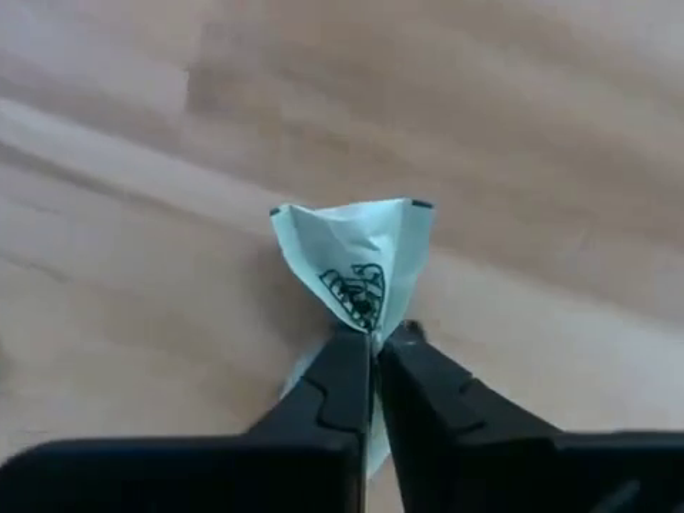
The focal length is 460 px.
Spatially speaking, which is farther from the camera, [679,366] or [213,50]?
[679,366]

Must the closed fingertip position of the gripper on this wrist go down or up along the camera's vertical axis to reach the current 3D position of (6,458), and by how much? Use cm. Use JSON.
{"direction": "down", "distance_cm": 3.5}

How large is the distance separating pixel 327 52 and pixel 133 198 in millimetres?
54

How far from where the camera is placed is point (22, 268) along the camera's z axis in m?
0.11

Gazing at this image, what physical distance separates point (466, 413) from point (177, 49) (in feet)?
0.30

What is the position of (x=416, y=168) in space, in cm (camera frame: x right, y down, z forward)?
(1.7, -2.0, 10.5)

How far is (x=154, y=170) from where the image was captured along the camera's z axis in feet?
0.34

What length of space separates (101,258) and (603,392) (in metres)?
0.13

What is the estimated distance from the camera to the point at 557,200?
10.8cm

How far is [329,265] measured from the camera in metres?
0.10

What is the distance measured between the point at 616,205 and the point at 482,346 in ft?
0.15

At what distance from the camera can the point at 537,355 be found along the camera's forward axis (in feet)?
0.39

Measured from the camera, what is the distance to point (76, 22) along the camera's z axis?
9.6 centimetres

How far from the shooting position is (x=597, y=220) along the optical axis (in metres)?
0.11

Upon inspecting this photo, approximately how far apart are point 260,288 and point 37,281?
0.176 ft

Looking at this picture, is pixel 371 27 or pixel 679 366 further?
pixel 679 366

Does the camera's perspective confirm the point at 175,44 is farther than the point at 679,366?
No

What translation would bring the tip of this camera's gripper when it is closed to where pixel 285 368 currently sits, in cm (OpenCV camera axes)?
(-2.2, 0.9, 0.6)

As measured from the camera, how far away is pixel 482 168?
4.17 inches

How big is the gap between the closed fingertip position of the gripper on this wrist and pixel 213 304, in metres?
0.04

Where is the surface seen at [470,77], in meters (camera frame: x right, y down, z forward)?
(0.028, -0.039, 0.101)

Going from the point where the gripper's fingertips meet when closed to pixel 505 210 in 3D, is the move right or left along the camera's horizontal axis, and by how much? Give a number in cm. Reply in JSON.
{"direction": "right", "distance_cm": 3.0}

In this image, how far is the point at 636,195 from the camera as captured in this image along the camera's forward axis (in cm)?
10.9

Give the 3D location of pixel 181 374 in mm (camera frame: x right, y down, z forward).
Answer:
(-40, 30, 115)

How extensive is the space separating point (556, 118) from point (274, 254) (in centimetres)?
7.1
